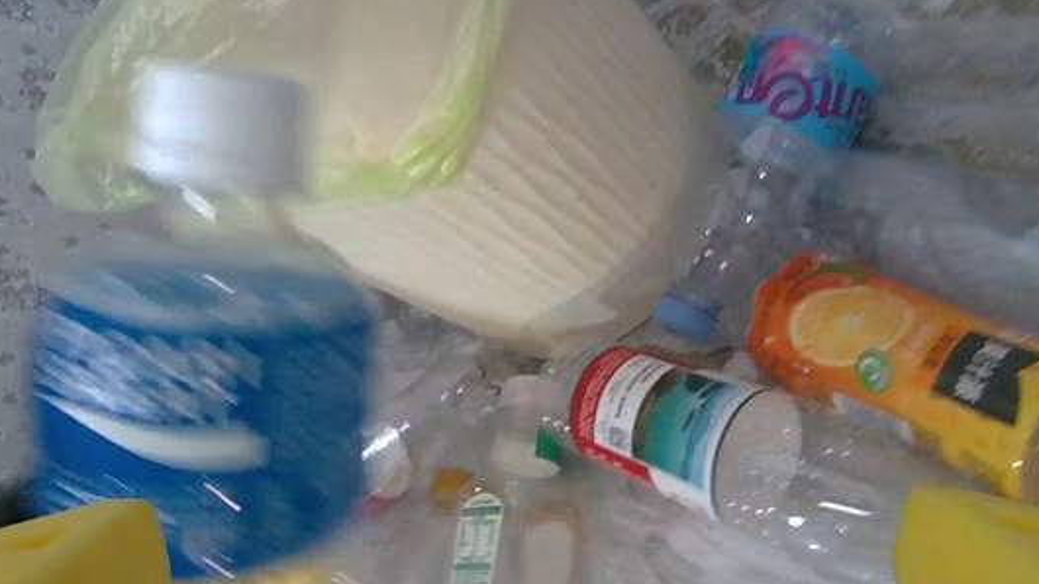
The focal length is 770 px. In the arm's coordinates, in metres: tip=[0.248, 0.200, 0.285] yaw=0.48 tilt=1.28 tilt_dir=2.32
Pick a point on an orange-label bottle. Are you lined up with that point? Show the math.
Orange-label bottle: at (922, 369)
Where the gripper would land if it went straight down: below the image
Gap right in the image ≈ 0.009 m
Gap up in the image ≈ 0.115 m
Image right, in the arm's axes = (cos(yaw), sin(yaw)) = (cos(0.48), sin(0.48)) = (0.887, 0.462)
Image up, in the arm's axes = (-sin(yaw), cos(yaw)) = (-0.462, 0.887)
Move = gap right × image right + gap up × image up = 0.009 × (0.887, 0.462) + 0.115 × (-0.462, 0.887) = (-0.045, 0.106) m
New position = tip + move = (0.248, 0.200) + (-0.045, 0.106) = (0.203, 0.306) m
Length of the move = √((-0.045)² + 0.106²) = 0.115 m
Lined up (within 0.02 m)? 0.115 ≥ 0.02, so no
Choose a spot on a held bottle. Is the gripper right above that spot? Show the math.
Held bottle: at (206, 398)
Where the gripper would land if it went straight down: below the image
Gap right in the image ≈ -0.055 m
Gap up in the image ≈ 0.033 m
Image right, in the arm's axes = (cos(yaw), sin(yaw)) = (cos(0.48), sin(0.48)) = (0.887, 0.462)
Image up, in the arm's axes = (-sin(yaw), cos(yaw)) = (-0.462, 0.887)
Move = gap right × image right + gap up × image up = -0.055 × (0.887, 0.462) + 0.033 × (-0.462, 0.887) = (-0.064, 0.004) m
New position = tip + move = (0.248, 0.200) + (-0.064, 0.004) = (0.184, 0.204) m
Length of the move = √((-0.064)² + 0.004²) = 0.064 m
Lined up (within 0.02 m)? 0.064 ≥ 0.02, so no
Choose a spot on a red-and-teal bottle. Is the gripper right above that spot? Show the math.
Red-and-teal bottle: at (687, 428)
Where the gripper would land if it went straight down: below the image
Gap right in the image ≈ -0.087 m
Gap up in the image ≈ 0.125 m
Image right, in the arm's axes = (cos(yaw), sin(yaw)) = (cos(0.48), sin(0.48)) = (0.887, 0.462)
Image up, in the arm's axes = (-sin(yaw), cos(yaw)) = (-0.462, 0.887)
Move = gap right × image right + gap up × image up = -0.087 × (0.887, 0.462) + 0.125 × (-0.462, 0.887) = (-0.135, 0.071) m
New position = tip + move = (0.248, 0.200) + (-0.135, 0.071) = (0.113, 0.271) m
Length of the move = √((-0.135)² + 0.071²) = 0.153 m
Lined up (within 0.02 m)? 0.153 ≥ 0.02, so no
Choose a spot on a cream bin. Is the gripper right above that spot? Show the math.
Cream bin: at (481, 144)
Where the gripper would land if it went straight down: below the image
Gap right in the image ≈ -0.098 m
Gap up in the image ≈ 0.223 m
Image right, in the arm's axes = (cos(yaw), sin(yaw)) = (cos(0.48), sin(0.48)) = (0.887, 0.462)
Image up, in the arm's axes = (-sin(yaw), cos(yaw)) = (-0.462, 0.887)
Move = gap right × image right + gap up × image up = -0.098 × (0.887, 0.462) + 0.223 × (-0.462, 0.887) = (-0.190, 0.153) m
New position = tip + move = (0.248, 0.200) + (-0.190, 0.153) = (0.058, 0.353) m
Length of the move = √((-0.190)² + 0.153²) = 0.244 m
Lined up (within 0.02 m)? 0.244 ≥ 0.02, so no
